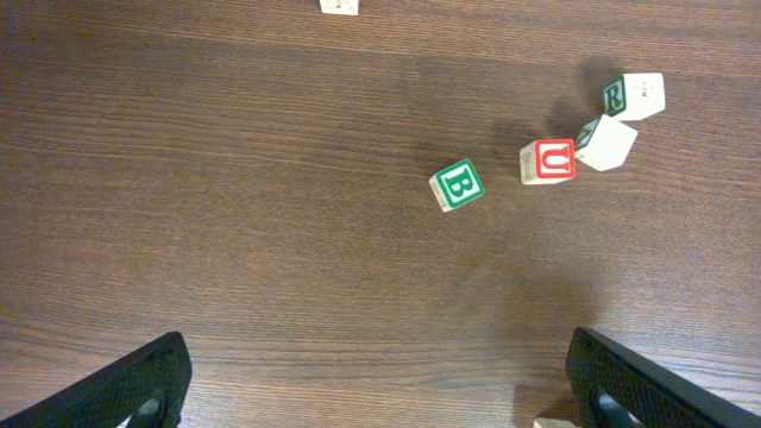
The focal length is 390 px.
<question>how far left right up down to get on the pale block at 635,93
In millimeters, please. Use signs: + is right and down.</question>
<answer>(199, -26)</answer>
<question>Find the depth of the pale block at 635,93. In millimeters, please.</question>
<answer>299</answer>
